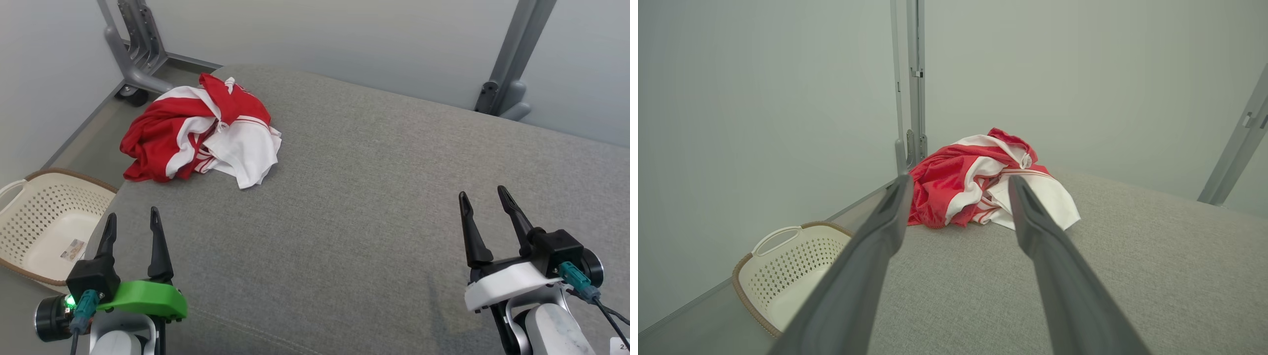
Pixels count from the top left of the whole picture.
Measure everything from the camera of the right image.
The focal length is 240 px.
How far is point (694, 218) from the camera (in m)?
0.459
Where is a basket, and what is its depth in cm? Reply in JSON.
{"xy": [781, 266], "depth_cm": 61.0}
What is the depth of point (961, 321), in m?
0.232
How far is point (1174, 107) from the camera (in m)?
0.608
